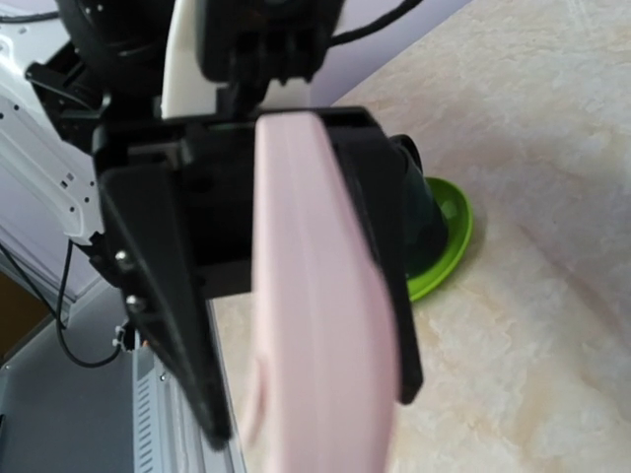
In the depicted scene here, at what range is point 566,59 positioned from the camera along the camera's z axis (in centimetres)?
48.5

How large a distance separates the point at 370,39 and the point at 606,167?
0.459 m

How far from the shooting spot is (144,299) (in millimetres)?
131

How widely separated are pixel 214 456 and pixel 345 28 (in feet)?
1.977

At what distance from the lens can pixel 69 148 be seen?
46.9cm

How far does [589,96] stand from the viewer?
0.432 m

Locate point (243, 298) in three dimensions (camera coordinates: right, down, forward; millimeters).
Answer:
(-74, 67, 545)

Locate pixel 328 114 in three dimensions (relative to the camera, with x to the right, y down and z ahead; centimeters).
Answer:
(0.6, -4.3, 17.4)

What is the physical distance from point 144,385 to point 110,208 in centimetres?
46.7

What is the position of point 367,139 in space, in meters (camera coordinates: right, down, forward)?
(0.018, -0.032, 0.161)

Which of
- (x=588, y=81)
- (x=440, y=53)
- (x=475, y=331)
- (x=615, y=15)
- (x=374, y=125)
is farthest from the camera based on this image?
(x=440, y=53)

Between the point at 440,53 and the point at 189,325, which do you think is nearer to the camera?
the point at 189,325

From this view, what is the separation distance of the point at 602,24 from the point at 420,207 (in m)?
0.339

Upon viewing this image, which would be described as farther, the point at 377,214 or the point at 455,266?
the point at 455,266

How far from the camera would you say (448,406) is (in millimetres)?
326

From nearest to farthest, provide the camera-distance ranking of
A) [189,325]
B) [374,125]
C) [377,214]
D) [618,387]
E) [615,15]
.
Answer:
[189,325] → [377,214] → [374,125] → [618,387] → [615,15]

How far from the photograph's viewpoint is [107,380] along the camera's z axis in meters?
0.596

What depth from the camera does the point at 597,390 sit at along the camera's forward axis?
0.272 meters

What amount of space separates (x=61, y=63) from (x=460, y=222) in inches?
12.57

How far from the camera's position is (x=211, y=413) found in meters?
0.112

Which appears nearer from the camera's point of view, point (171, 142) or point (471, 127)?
point (171, 142)

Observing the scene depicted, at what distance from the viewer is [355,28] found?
0.719m

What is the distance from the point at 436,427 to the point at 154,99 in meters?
0.268
